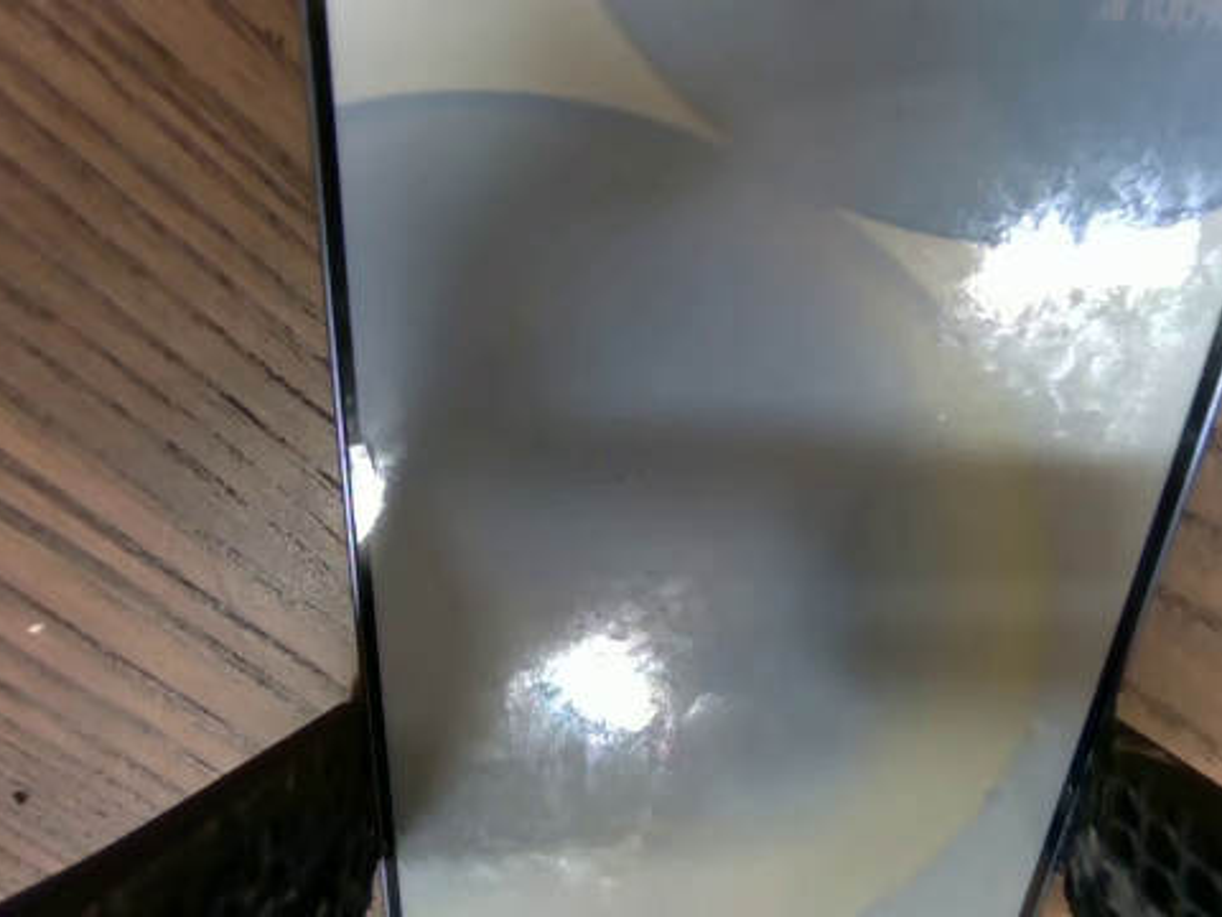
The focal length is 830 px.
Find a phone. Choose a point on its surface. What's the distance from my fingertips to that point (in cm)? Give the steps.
Where the fingertips would meet: at (728, 752), depth ≈ 9.5 cm
Phone: at (798, 266), depth ≈ 7.2 cm
Ahead = object depth − fingertip depth = 7.2 − 9.5 = -2.3 cm
Right of the fingertips ≈ 0.6 cm
Down from the fingertips ≈ -5.0 cm
Distance = √(ahead² + right² + down²) = √((-2.3)² + 0.6² + (-5.0)²) = 5.5 cm
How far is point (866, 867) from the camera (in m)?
0.096
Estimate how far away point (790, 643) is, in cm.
8.5
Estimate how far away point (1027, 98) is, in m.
0.067
